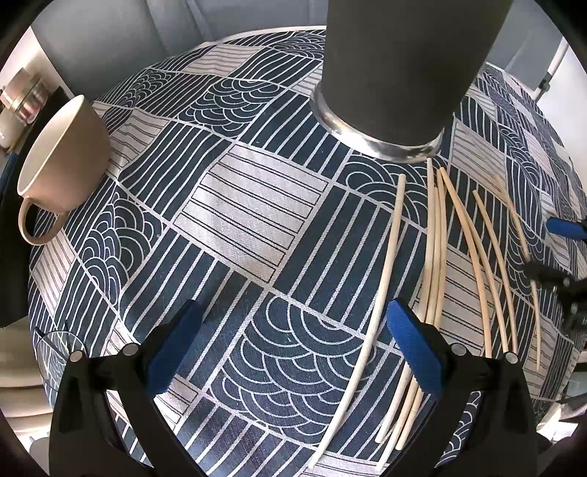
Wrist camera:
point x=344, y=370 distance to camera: 10.3 cm
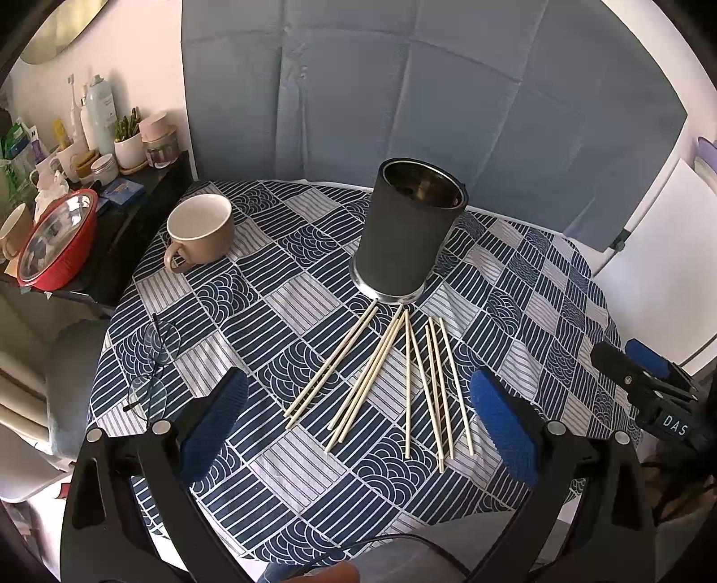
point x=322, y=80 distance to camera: 34.5 cm
